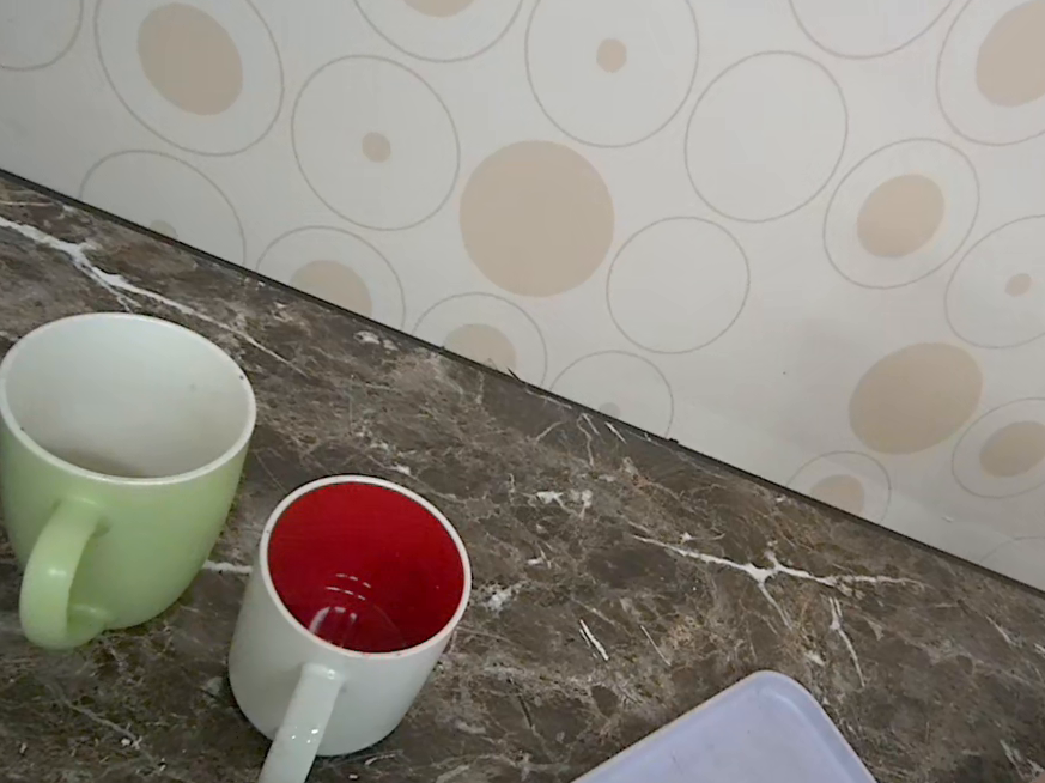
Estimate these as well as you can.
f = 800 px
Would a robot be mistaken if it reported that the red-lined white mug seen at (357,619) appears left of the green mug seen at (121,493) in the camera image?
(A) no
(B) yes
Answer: B
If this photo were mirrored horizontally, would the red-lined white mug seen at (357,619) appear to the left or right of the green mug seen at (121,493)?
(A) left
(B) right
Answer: A
